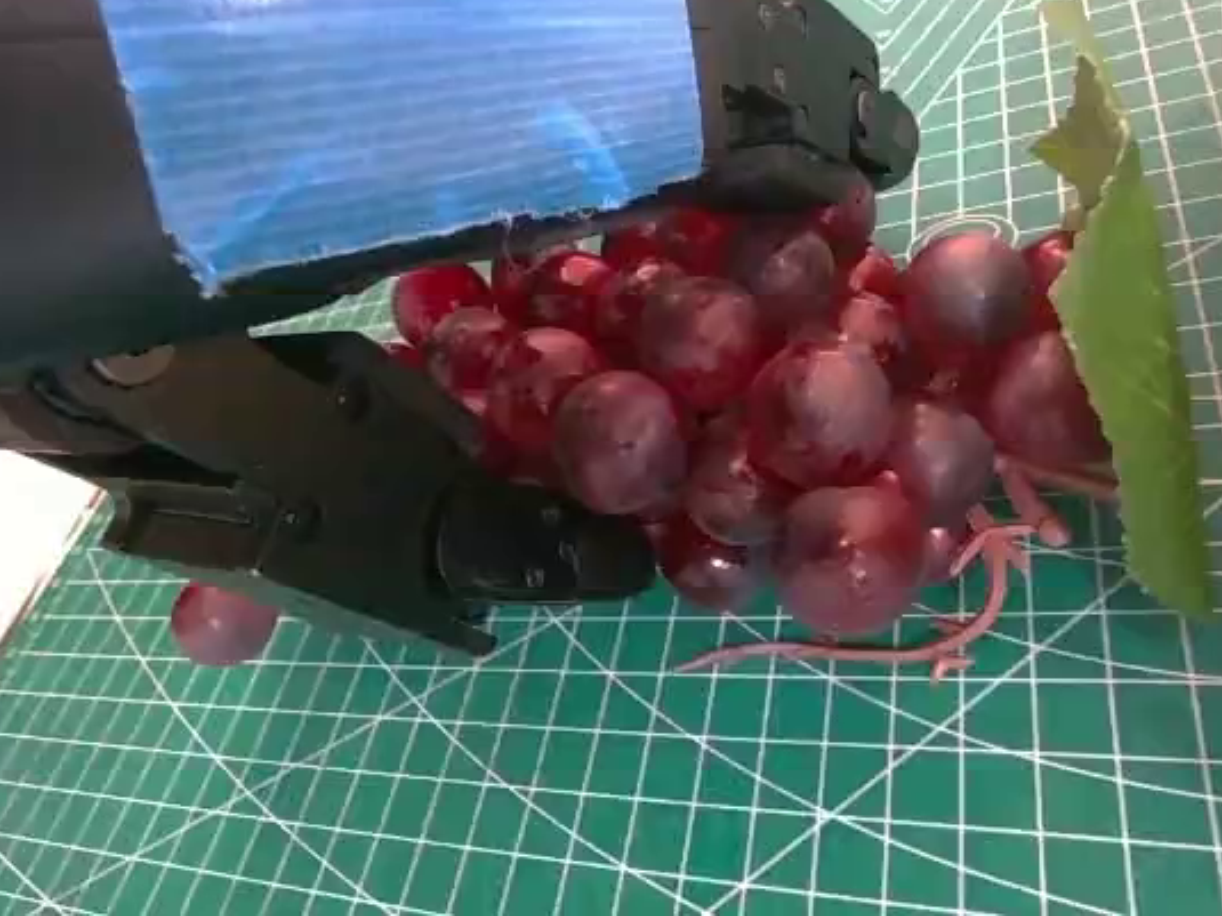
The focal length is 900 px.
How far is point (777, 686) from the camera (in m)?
0.137
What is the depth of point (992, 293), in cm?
12.1
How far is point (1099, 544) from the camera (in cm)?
12.9
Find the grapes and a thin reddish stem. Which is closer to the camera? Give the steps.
Grapes: at (784, 394), depth ≈ 9.6 cm
Thin reddish stem: at (965, 636), depth ≈ 12.9 cm
Compare the depths: 9.6 < 12.9
Answer: grapes
